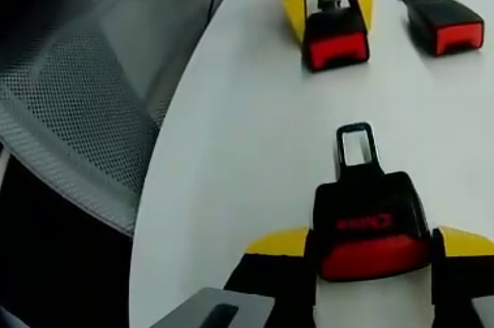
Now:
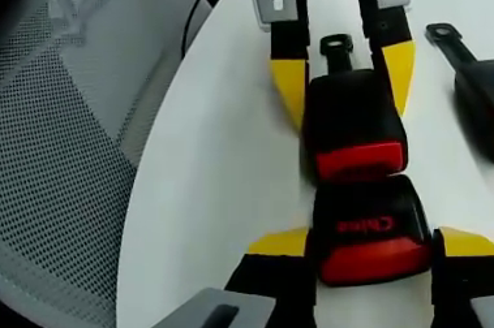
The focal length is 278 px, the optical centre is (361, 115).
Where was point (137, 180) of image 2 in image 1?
[174, 100]
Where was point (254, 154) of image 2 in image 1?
[267, 67]
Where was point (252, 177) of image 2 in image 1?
[265, 79]
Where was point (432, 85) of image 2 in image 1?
[393, 21]
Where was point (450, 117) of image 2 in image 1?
[405, 38]
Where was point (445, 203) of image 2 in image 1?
[396, 79]
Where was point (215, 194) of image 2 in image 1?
[238, 92]
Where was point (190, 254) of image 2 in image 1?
[217, 129]
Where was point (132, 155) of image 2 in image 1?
[157, 114]
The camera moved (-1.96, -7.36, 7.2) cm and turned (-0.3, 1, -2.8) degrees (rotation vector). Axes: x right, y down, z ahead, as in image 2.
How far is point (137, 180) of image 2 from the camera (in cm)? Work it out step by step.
In image 1: (174, 100)
Lens distortion: too large to triangulate
Depth by eye ≈ 15.3 cm
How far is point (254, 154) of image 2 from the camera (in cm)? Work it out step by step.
In image 1: (267, 67)
Lens distortion: too large to triangulate
Depth by eye ≈ 16.6 cm
